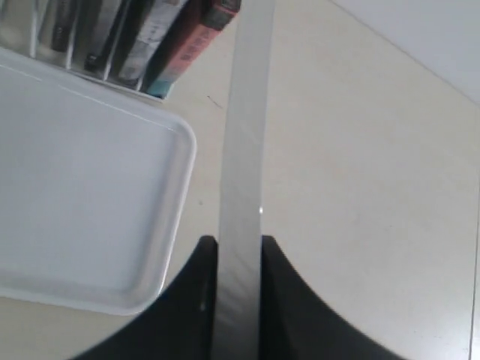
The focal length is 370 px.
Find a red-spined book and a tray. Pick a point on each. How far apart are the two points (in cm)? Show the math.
Red-spined book: at (202, 20), depth ≈ 25.4 cm
Tray: at (97, 163), depth ≈ 34.5 cm
Offset in the image plane ≈ 14.4 cm
Depth offset = 34.5 − 25.4 = 9.1 cm
Straight-line distance = √(offset in the image plane² + depth offset²) = √(14.4² + 9.1²) = 17.0 cm
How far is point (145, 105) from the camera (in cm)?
36.8
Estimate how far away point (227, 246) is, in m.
0.098
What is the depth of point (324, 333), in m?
0.068
